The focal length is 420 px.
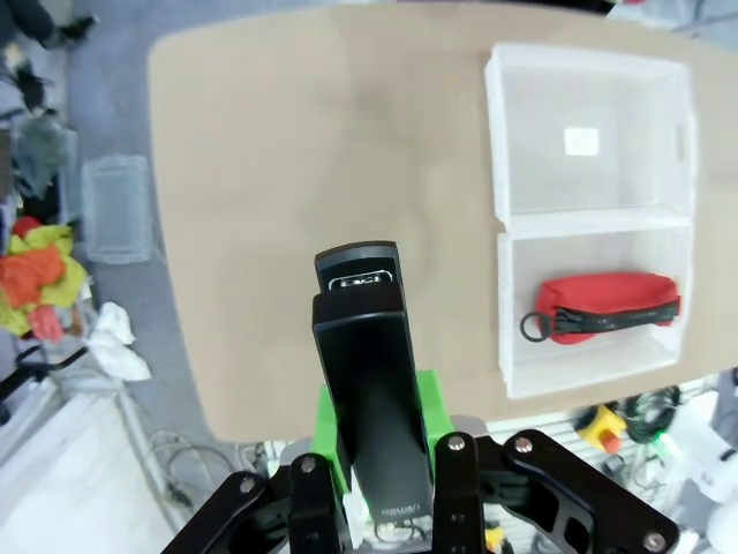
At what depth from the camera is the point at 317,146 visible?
1.540 feet

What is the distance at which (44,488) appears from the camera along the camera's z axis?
0.69 metres

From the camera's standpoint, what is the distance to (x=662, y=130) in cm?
46.6

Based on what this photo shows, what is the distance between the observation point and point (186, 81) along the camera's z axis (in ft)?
1.38

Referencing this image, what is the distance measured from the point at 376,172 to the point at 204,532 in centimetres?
45.3

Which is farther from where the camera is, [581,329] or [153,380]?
[153,380]

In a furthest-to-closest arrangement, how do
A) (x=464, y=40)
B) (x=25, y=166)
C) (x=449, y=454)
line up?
(x=25, y=166), (x=464, y=40), (x=449, y=454)

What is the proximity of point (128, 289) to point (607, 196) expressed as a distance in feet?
4.76

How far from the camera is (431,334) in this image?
21.73 inches

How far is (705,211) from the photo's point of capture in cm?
52.0

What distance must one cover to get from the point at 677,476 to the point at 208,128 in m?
1.03

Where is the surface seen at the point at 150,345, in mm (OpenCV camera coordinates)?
(-785, 221, 1414)

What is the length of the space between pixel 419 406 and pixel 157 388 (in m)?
1.61

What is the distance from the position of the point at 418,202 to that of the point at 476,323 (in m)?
0.18

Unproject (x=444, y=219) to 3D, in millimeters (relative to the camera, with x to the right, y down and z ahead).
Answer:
(105, -83, 512)

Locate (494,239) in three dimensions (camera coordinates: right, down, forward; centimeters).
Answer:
(17.2, -6.0, 52.1)

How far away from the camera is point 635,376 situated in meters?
0.60

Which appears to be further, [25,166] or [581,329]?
[25,166]

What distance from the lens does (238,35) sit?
0.41 m

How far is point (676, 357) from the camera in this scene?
1.593 ft

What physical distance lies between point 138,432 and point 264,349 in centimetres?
135.5

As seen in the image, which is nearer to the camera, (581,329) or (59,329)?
(581,329)

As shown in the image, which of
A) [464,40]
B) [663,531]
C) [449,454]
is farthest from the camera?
[464,40]
